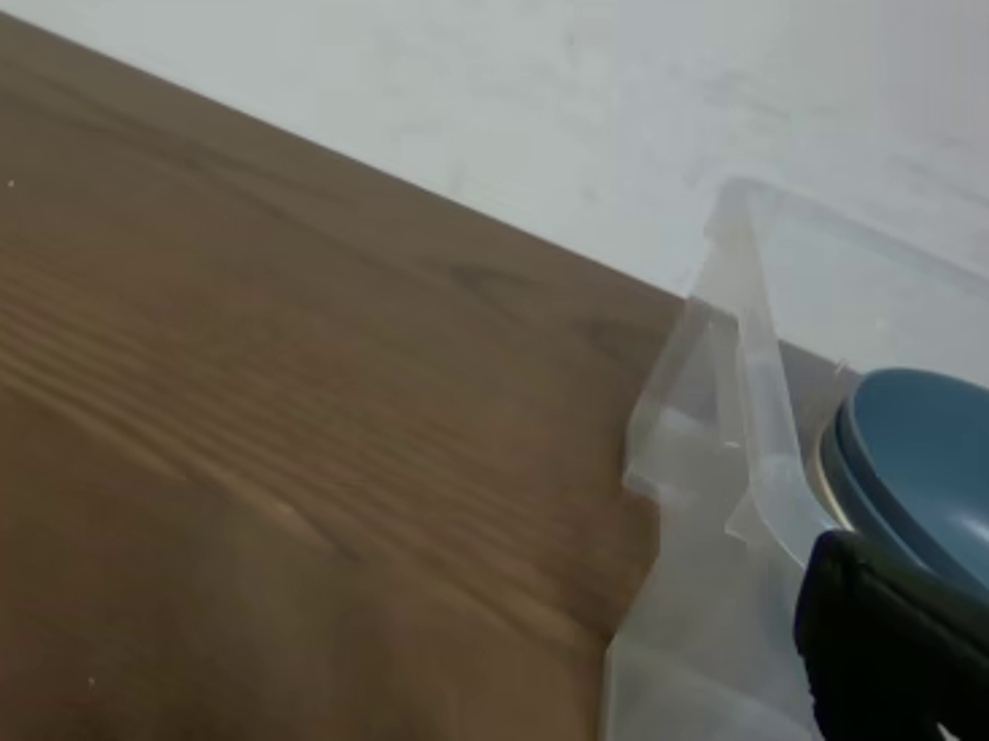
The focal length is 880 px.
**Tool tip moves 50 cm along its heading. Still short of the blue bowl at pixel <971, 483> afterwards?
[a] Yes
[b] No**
b

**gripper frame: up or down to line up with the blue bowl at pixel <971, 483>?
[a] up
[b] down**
b

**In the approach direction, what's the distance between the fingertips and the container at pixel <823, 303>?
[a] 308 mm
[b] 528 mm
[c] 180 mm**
a

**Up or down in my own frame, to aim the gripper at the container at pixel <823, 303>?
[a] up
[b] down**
b

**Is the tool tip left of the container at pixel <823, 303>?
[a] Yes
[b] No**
a

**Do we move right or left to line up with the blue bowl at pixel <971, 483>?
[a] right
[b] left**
a

